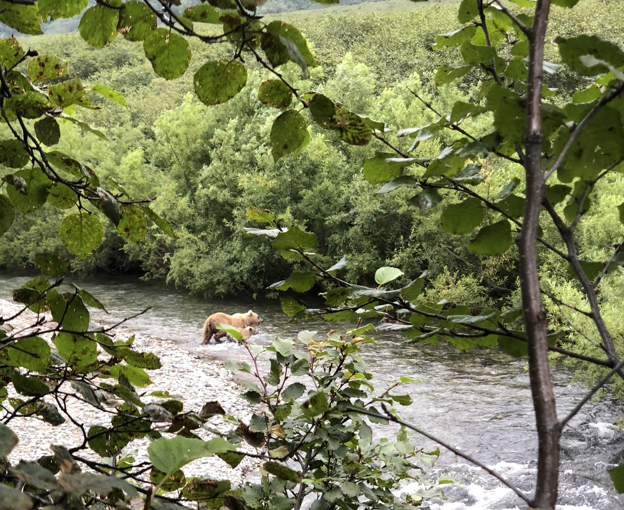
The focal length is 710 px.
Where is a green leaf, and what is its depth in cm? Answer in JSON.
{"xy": [183, 451], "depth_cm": 56.8}
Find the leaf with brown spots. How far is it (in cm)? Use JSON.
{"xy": [47, 67], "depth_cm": 97.7}
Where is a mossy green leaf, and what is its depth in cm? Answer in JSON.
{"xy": [219, 81], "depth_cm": 81.0}
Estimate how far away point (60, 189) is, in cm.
99.7
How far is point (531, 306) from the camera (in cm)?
62.6
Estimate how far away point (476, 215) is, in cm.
80.1
